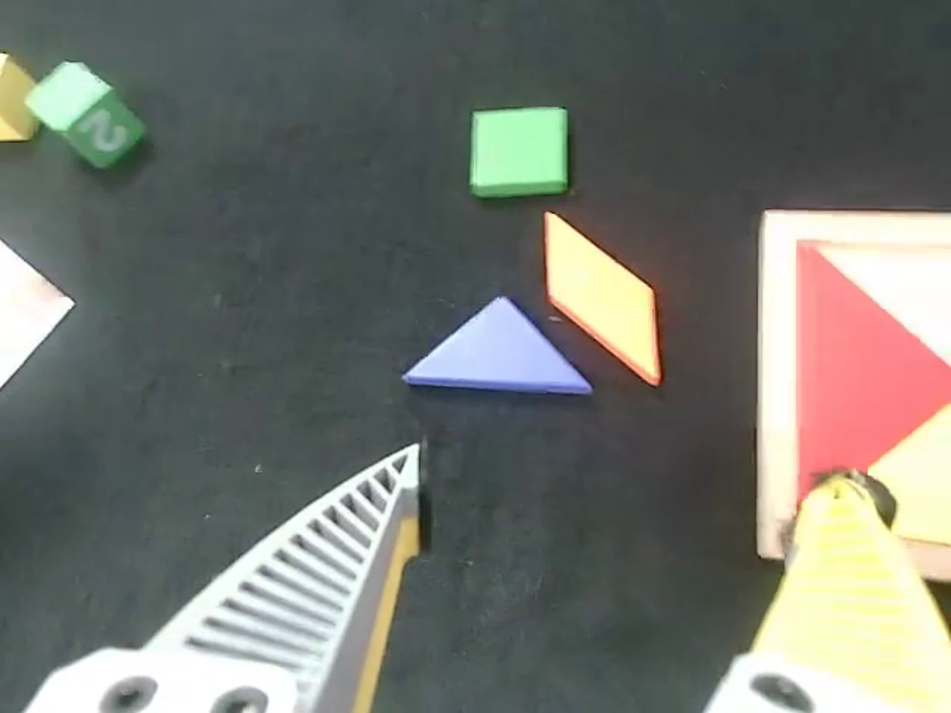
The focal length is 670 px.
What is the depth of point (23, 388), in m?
0.28
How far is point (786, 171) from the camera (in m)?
0.24
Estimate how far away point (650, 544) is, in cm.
21.6
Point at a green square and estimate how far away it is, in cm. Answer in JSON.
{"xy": [520, 144], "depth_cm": 25.7}
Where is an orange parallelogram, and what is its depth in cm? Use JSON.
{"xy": [602, 296], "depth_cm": 23.3}
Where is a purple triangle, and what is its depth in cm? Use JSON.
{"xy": [497, 352], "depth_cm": 23.4}
